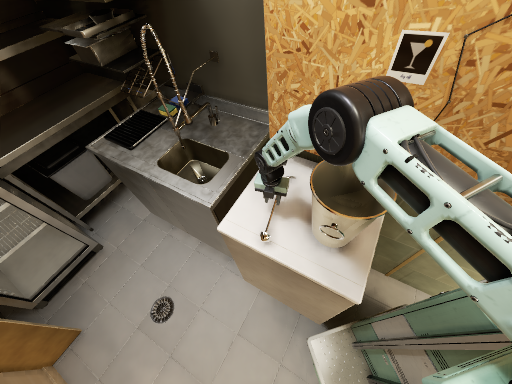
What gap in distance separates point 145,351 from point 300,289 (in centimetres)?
115.7

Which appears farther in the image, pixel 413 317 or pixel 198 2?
pixel 198 2

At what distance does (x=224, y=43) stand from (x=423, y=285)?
1793 millimetres

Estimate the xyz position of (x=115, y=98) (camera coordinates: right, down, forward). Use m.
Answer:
(-1.100, -0.732, 1.671)

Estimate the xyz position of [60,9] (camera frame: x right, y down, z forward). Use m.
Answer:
(-1.302, -1.215, 1.421)

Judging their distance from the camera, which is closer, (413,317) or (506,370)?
(506,370)

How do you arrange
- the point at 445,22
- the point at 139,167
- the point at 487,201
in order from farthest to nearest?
the point at 139,167, the point at 445,22, the point at 487,201

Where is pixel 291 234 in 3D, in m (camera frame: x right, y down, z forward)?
(0.133, 0.160, 0.801)

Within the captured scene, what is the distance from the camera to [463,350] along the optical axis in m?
0.488

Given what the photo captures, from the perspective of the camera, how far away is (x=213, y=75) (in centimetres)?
118.3

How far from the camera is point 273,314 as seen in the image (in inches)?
55.18

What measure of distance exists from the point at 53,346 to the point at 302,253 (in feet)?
5.451

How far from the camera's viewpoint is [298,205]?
0.873 metres

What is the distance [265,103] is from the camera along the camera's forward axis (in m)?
1.146

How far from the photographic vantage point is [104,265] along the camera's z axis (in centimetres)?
170.5

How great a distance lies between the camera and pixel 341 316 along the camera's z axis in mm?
1362

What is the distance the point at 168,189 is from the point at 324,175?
72.4cm

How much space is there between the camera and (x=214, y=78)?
3.921ft

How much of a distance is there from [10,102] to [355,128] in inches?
93.33

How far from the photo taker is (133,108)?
1826mm

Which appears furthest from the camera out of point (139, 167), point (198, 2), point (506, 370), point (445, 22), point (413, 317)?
point (139, 167)

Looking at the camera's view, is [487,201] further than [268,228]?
No

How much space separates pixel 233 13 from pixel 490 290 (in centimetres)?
112.6
